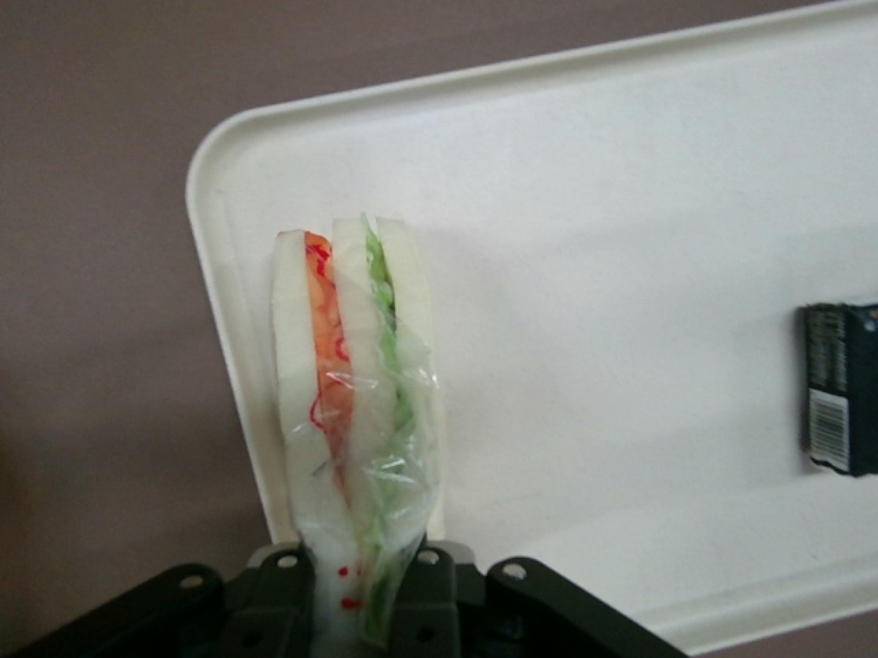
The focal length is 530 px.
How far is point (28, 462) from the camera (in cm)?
21.9
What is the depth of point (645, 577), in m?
0.24
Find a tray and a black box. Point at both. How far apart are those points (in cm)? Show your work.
Tray: at (616, 247), depth ≈ 22.8 cm
Black box: at (838, 388), depth ≈ 21.5 cm
Gap across the image ≈ 10.5 cm
Depth gap = 22.8 - 21.5 = 1.3 cm
Straight-line distance = sqrt(gap across the image^2 + depth gap^2) = sqrt(10.5^2 + 1.3^2) = 10.6 cm
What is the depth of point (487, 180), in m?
0.22
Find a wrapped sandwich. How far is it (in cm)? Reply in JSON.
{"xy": [354, 396], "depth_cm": 13.1}
